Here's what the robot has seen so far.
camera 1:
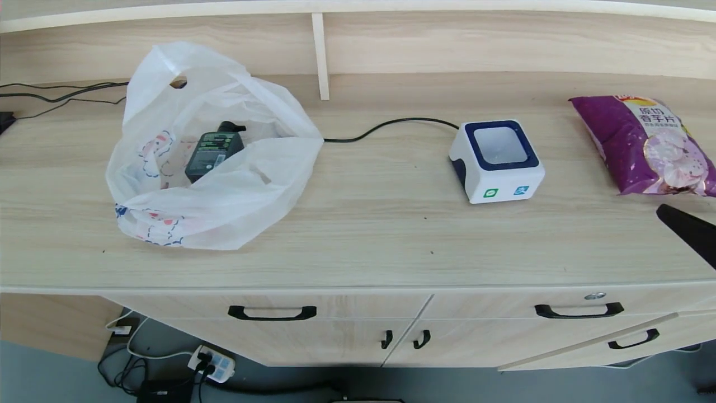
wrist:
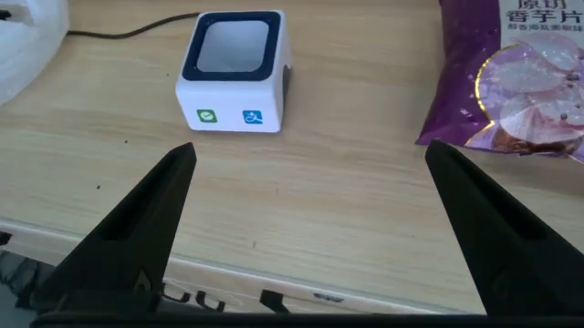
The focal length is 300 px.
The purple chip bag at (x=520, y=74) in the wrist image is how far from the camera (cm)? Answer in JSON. {"result_cm": 24.0}
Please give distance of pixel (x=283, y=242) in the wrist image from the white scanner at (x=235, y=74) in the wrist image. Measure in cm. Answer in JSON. {"result_cm": 15.0}
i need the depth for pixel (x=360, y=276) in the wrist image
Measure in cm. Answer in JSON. {"result_cm": 22.4}
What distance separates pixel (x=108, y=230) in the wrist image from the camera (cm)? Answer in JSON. {"result_cm": 7.7}
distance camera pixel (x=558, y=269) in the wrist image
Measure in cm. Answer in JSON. {"result_cm": 6.6}
